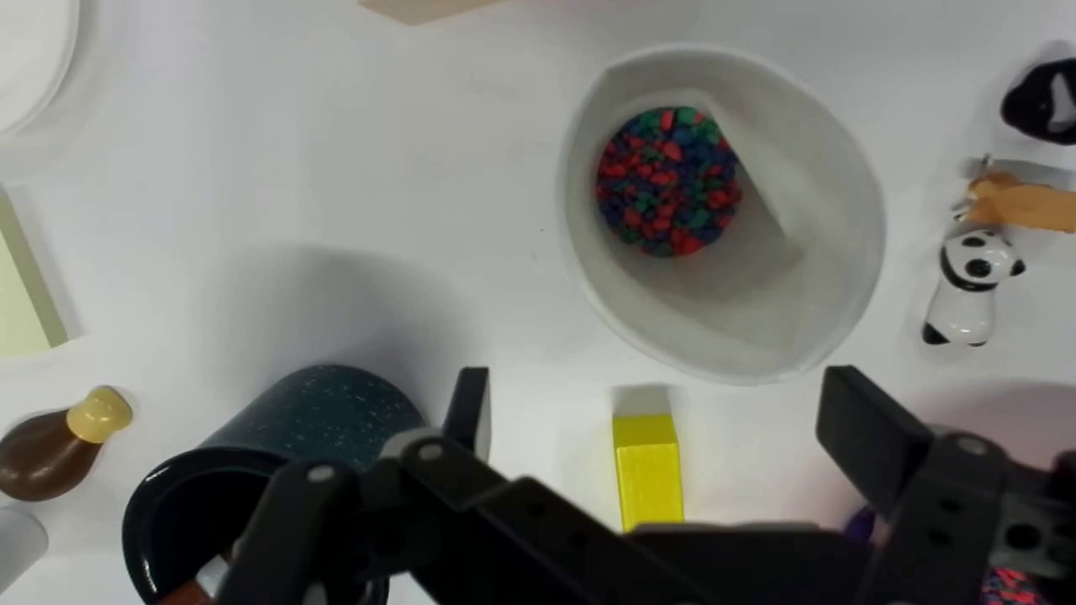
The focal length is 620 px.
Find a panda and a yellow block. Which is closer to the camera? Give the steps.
Panda: pixel (967, 286), depth ~ 25.3 cm
Yellow block: pixel (650, 479), depth ~ 27.9 cm
Comparison: 25.3 < 27.9
Closer to the camera: panda
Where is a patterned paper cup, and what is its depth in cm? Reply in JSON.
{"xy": [828, 219], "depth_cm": 19.2}
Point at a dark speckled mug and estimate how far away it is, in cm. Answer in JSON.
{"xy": [328, 412], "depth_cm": 26.3}
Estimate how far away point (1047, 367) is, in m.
0.276
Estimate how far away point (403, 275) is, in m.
0.288
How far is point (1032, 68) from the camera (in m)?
0.239
